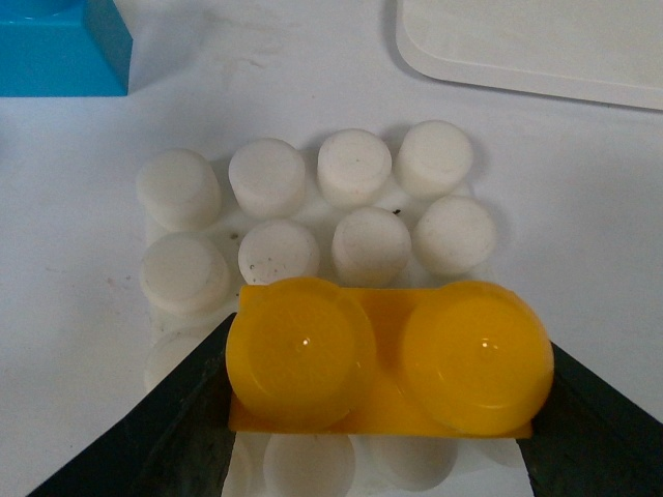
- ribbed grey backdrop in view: false
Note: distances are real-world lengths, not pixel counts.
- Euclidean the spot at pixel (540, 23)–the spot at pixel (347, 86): 4 inches
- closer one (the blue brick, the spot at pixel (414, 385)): the spot at pixel (414, 385)
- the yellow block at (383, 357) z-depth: 3 inches
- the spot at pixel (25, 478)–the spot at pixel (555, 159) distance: 9 inches
